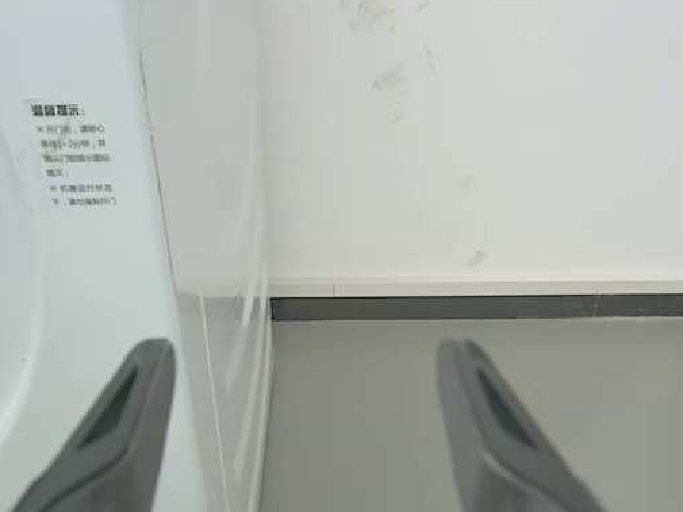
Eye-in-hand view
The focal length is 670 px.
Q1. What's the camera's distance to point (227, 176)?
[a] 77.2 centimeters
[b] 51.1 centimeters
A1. [b]

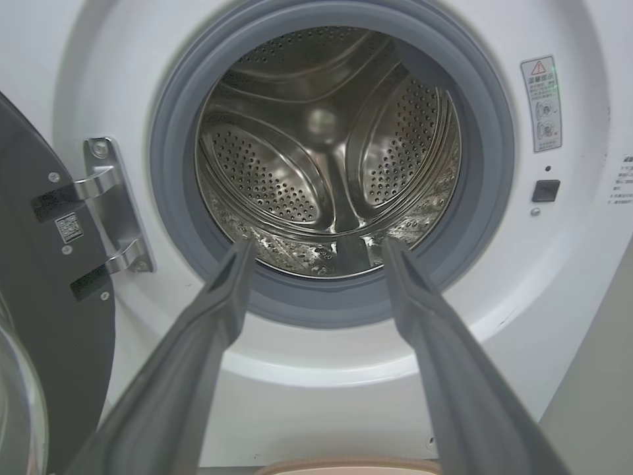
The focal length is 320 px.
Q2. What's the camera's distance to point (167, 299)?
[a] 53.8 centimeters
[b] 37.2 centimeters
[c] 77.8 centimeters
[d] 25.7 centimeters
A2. [b]

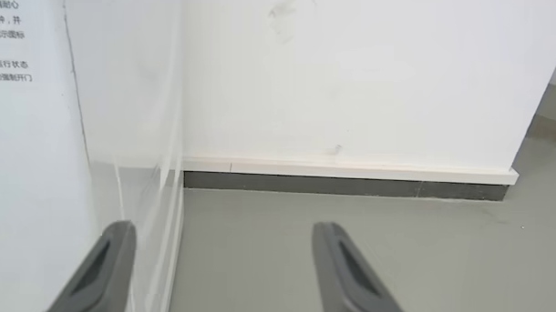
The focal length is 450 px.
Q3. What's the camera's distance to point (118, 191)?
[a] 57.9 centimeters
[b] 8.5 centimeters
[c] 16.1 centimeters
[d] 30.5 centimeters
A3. [d]

